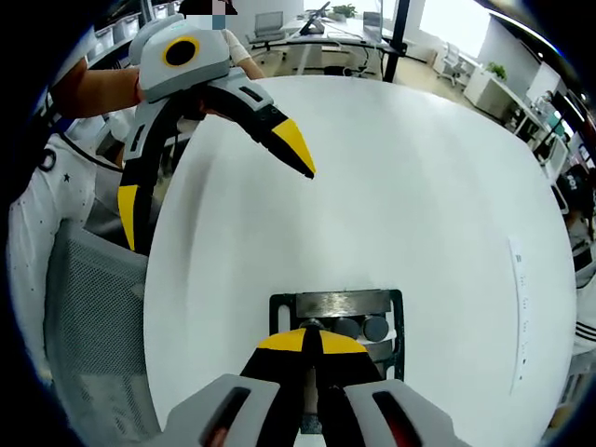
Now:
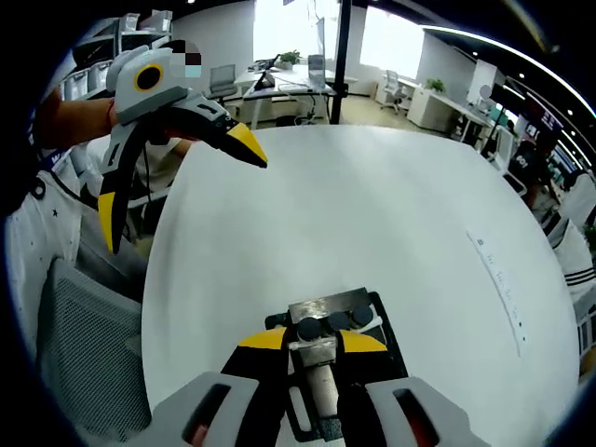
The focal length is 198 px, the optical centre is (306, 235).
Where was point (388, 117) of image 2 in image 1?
[444, 88]
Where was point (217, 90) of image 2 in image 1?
[263, 35]
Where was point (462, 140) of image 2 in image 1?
[516, 133]
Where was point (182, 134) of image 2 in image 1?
moved
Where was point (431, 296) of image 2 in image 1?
[454, 308]
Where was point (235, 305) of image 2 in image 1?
[242, 275]
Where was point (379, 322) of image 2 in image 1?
[392, 336]
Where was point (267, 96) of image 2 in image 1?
[315, 42]
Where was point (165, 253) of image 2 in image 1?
[178, 206]
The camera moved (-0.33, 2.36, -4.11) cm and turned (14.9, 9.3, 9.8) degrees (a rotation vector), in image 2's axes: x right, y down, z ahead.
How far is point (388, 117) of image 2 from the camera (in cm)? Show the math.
In image 1: (444, 88)
Lens distortion: too large to triangulate
Depth ≈ 286.8 cm
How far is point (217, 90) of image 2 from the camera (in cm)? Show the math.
In image 1: (263, 35)
Lens distortion: too large to triangulate
Depth ≈ 236.7 cm
